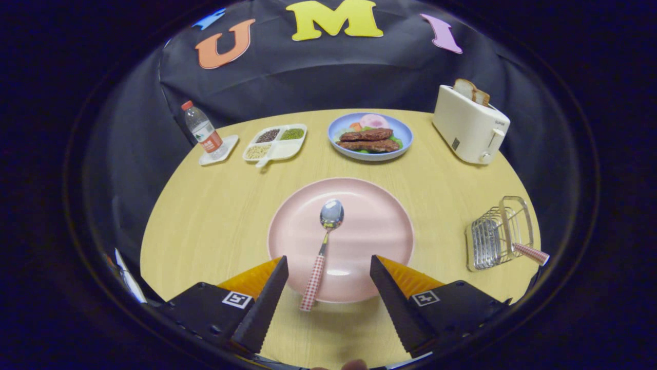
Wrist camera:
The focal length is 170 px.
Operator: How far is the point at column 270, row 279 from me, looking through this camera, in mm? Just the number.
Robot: 95
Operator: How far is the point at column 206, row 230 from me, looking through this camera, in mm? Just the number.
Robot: 238
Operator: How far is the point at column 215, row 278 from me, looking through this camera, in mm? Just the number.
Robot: 171
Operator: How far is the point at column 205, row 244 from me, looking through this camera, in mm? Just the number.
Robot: 215
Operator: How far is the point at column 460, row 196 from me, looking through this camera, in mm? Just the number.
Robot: 253
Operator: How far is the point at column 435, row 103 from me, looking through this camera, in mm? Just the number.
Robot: 549
